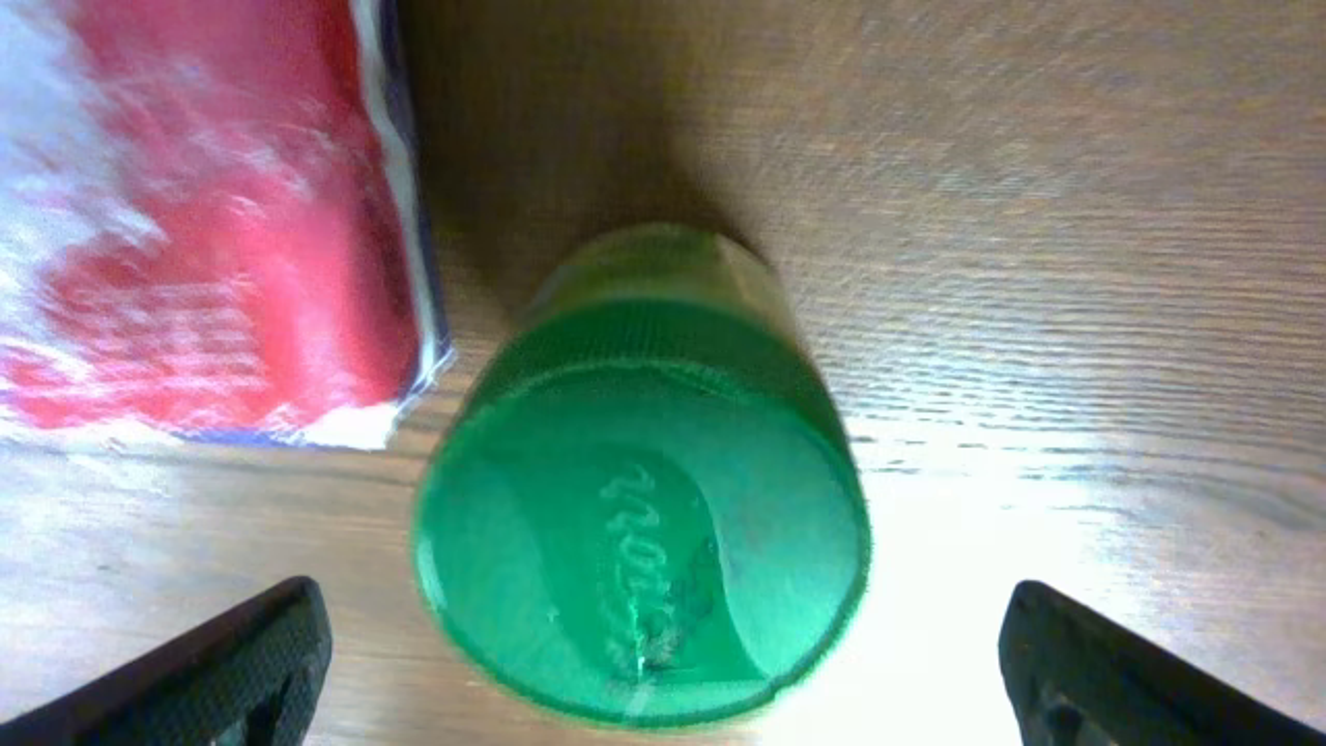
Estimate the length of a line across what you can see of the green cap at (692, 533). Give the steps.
Actual size ≈ 5.4 cm
Endpoints: (467, 408), (847, 619)
Apparent size = √((847 - 467)² + (619 - 408)²) = 435 px
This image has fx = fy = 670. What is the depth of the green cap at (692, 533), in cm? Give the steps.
Distance from the camera = focal length × actual size / apparent size = 670 × 5.4 / 435 = 8.3 cm
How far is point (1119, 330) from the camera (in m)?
0.163
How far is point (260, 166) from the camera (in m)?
0.102
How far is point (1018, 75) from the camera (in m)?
0.142
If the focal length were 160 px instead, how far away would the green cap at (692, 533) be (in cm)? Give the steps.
Distance from the camera = focal length × actual size / apparent size = 160 × 5.4 / 435 = 2.0 cm
